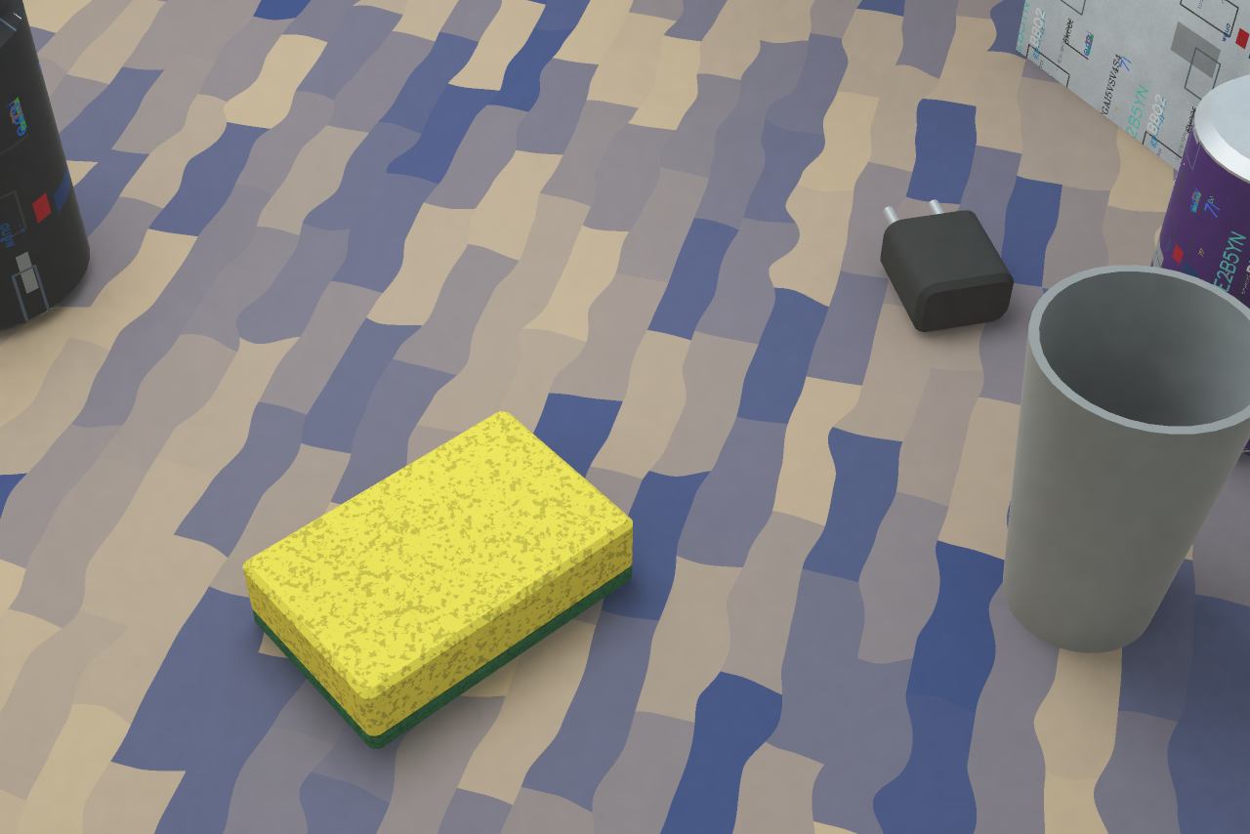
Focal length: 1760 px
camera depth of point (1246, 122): 0.561m
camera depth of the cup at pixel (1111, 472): 0.496m
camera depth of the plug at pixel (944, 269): 0.659m
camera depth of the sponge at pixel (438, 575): 0.548m
